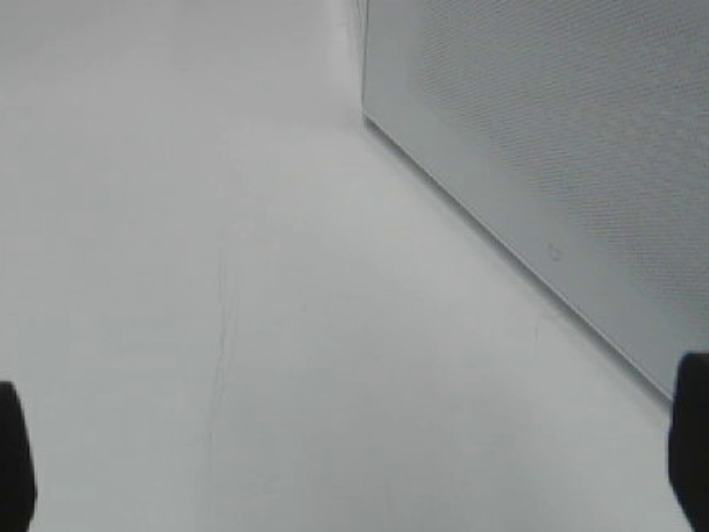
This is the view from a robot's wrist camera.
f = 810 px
**If you stretched a string from the spot at (385,333) straight to the spot at (158,414), how long would it be? Use centimetres. Tell me briefly.**
~12.2 cm

**Tell me the distance from the camera to the spot at (251,306). Use centimetres. Tell me briefly.**
It's about 43.9 cm away.

**depth from camera for the spot at (149,419)
Use centimetres. Tell me briefly.**
Somewhere near 39.5 cm.

**How far would I have to move to get from the spot at (554,203) to the spot at (251,306) in a straight line? Use centimetres. Tell me briefly.**
The distance is about 16.9 cm.

**Could you tell me how far apart the spot at (149,419) and the spot at (667,378) really are? Use centimetres. Tell me briefly.**
I get 24.9 cm.

**Estimate how far from the lens the spot at (554,203) is. Use centimetres. Tell me briefly.**
40.6 cm from the camera.

**From this vantage point, how far off is the spot at (667,378)? Use centimetres. Tell me briefly.**
Estimated at 39.2 cm.

**Is the gap between the camera and the spot at (385,333) smaller than 27 cm? Reply YES or NO.**
NO

